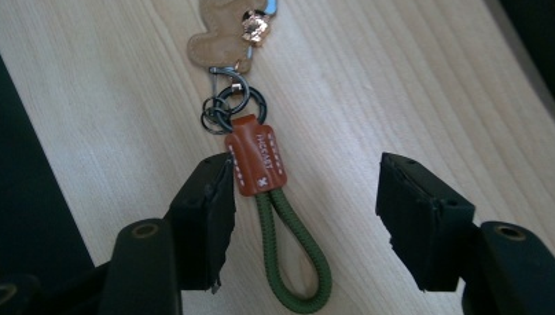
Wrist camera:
[INFO] sensor-to-tan bear-shaped charm at (225,24) distance: 16.3 cm
[INFO] far object the spot at pixel (430,202) vs the spot at pixel (525,220): the spot at pixel (525,220)
[INFO] nearer the camera, the orange leather tag at (257,158) or the spot at pixel (227,169): the spot at pixel (227,169)
[INFO] the spot at pixel (157,68) camera depth: 16.5 cm
[INFO] the spot at pixel (279,279) camera distance: 15.1 cm
[INFO] depth reading for the spot at pixel (326,215): 15.8 cm
[INFO] distance camera to the spot at pixel (352,84): 16.3 cm
